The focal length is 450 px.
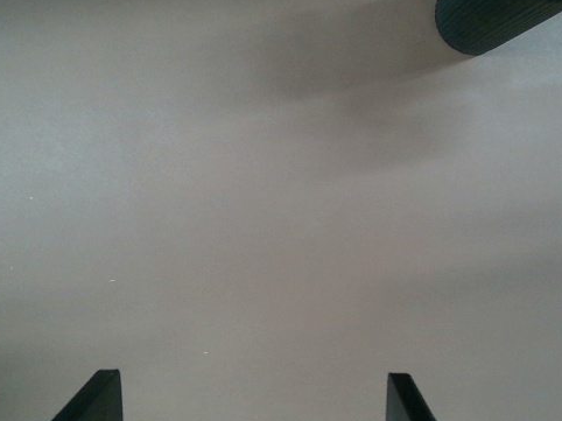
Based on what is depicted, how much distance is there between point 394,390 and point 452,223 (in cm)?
46.6

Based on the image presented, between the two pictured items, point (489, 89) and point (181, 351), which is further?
point (181, 351)

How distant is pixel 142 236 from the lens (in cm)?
57.3

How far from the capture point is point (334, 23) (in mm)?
540

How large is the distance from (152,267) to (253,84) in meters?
0.262

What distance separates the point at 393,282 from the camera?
1.881ft

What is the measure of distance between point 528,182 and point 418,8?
25.3 cm

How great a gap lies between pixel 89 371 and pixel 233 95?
0.407 meters

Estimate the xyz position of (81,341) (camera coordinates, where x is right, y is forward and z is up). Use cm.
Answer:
(-26.2, 59.0, -17.2)

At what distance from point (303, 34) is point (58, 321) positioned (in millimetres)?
478

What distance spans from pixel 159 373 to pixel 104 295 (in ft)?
0.413

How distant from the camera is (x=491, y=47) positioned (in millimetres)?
509

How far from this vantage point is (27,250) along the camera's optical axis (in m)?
0.577

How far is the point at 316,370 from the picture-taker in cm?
58.8

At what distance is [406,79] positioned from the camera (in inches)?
21.49

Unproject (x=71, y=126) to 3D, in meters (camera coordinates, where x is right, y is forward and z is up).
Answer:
(-0.257, 0.559, 0.103)

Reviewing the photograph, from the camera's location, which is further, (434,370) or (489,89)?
(434,370)

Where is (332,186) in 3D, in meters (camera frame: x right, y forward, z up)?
(0.065, 0.562, 0.030)

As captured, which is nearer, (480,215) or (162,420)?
(480,215)

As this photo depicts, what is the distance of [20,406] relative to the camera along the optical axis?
60.1cm

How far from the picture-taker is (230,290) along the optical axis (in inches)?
22.78
